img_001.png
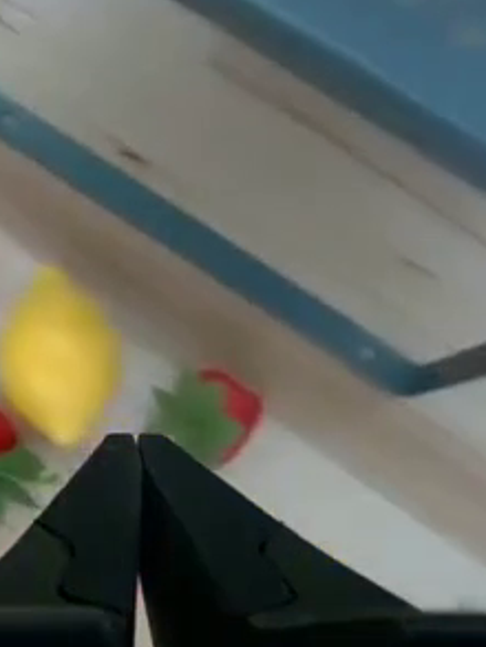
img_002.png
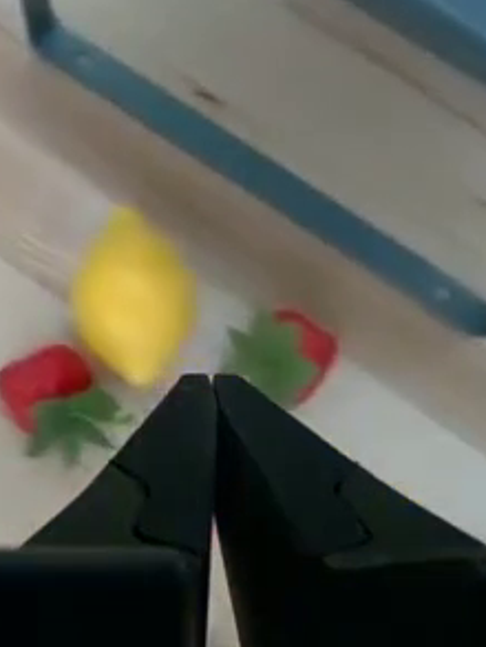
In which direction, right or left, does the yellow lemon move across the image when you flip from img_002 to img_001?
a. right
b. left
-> b
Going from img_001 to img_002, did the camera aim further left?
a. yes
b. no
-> a
